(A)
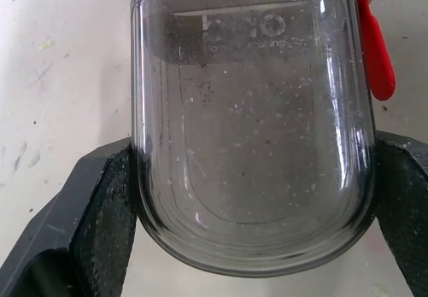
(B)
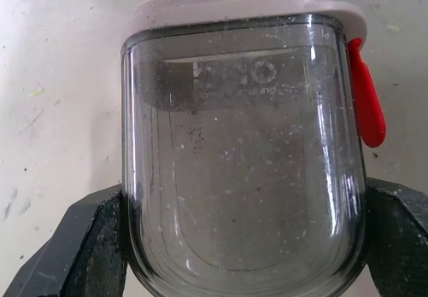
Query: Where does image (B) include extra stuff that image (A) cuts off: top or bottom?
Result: Top.
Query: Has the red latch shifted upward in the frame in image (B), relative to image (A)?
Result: No.
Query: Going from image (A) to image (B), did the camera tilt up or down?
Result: Up.
